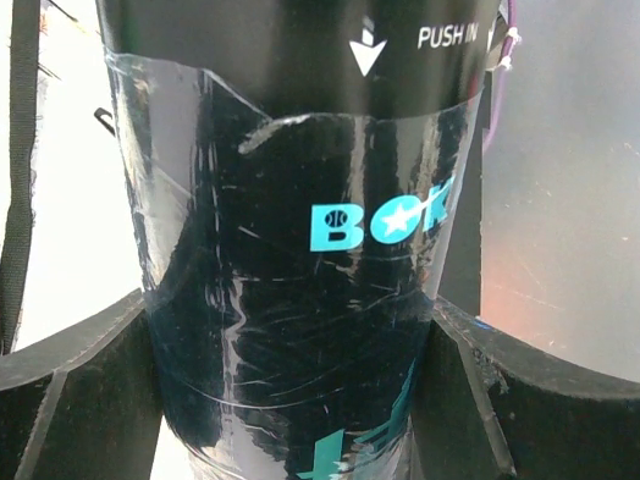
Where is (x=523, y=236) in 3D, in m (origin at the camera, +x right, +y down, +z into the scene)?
(0.186, -0.004, 0.449)

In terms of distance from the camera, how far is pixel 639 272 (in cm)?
47.8

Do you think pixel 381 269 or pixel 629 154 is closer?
pixel 381 269

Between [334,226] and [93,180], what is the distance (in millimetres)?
335

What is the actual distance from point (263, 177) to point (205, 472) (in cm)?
8.1

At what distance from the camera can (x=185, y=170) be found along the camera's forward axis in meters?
0.068

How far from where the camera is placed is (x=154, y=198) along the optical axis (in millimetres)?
76

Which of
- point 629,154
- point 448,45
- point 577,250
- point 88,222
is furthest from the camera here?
point 629,154

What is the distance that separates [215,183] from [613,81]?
590mm

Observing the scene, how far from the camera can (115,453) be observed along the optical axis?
90mm

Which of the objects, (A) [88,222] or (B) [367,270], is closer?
(B) [367,270]

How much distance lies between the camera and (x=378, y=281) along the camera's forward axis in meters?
0.078

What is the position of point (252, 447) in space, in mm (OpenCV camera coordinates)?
(-14, 41, 96)

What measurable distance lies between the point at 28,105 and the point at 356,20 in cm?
36.8

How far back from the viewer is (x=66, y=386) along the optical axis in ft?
0.228

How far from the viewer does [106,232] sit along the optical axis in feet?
1.137

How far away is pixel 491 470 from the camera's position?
3.06 inches

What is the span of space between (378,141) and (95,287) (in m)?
0.325

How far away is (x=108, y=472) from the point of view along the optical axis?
0.087 m

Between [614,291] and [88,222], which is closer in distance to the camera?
[88,222]

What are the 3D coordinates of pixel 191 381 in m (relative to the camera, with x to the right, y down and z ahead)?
(-0.026, 0.028, 0.095)

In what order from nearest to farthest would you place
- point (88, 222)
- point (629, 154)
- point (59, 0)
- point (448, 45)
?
point (448, 45) < point (88, 222) < point (59, 0) < point (629, 154)

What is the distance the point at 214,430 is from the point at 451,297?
1.125 ft
